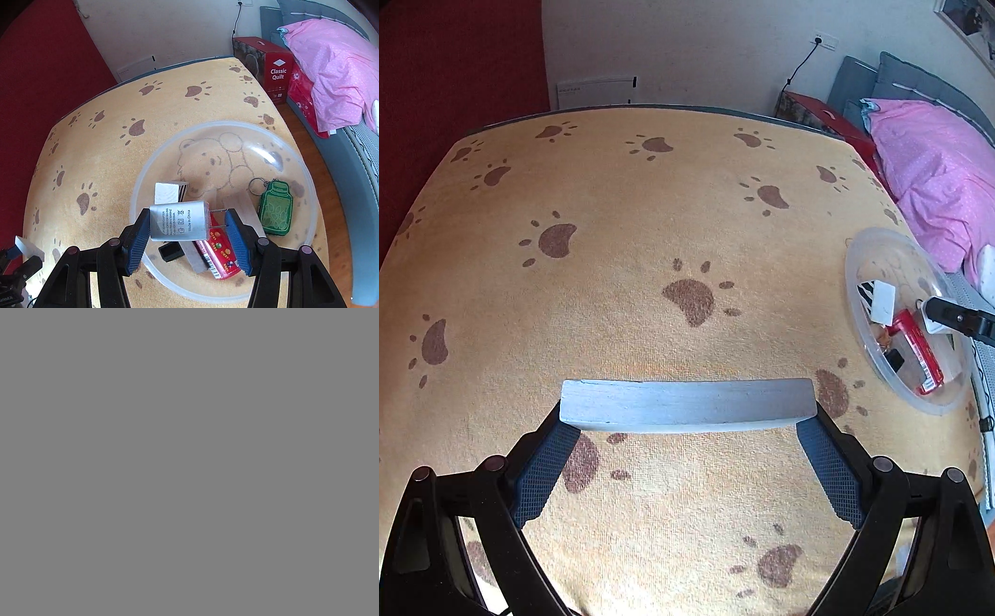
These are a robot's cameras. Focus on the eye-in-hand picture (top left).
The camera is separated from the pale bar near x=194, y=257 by 13.4 centimeters.
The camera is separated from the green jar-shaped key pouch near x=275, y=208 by 14.9 centimeters.
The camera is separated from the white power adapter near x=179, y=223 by 10.2 centimeters.
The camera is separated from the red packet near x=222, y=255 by 12.6 centimeters.
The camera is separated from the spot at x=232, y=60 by 38.4 centimeters.
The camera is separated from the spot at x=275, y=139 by 18.1 centimeters.
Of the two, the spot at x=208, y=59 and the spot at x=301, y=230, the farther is the spot at x=208, y=59.
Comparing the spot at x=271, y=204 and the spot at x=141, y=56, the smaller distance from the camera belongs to the spot at x=271, y=204.
